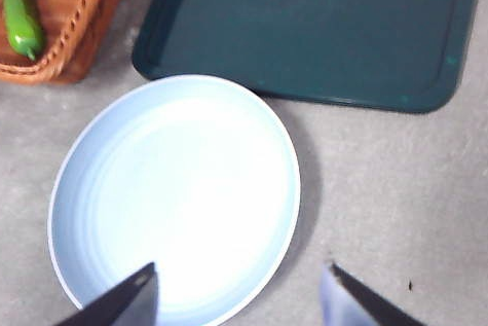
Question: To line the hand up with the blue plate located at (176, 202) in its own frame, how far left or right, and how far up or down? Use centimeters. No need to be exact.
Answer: Left: 5 cm; down: 7 cm

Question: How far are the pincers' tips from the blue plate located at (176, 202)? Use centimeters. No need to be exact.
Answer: Approximately 24 cm

